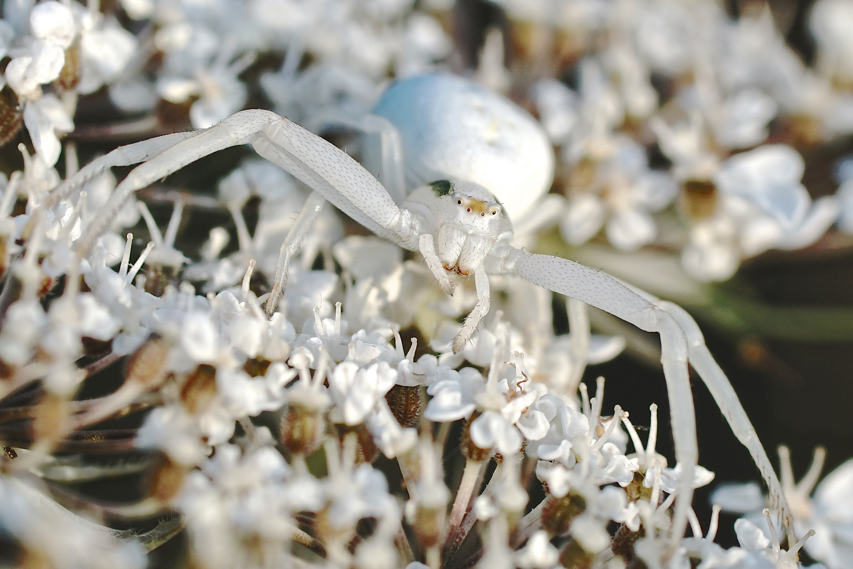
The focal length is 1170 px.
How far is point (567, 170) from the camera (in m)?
0.042
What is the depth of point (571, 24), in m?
0.046
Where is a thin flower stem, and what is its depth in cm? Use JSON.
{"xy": [464, 496], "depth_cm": 3.0}
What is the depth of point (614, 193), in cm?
4.2
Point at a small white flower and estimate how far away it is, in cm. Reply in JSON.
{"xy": [47, 125], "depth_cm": 3.3}
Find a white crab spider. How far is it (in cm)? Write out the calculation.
Pixel: (445, 253)
Edges: (118, 150), (778, 483)
Size in pixels = sqrt((778 - 118)^2 + (483 - 150)^2) = 739 px
Actual size ≈ 2.1 cm
Distance = focal length * actual size / size in pixels = 1170 * 2.1 / 739 = 3.3 cm
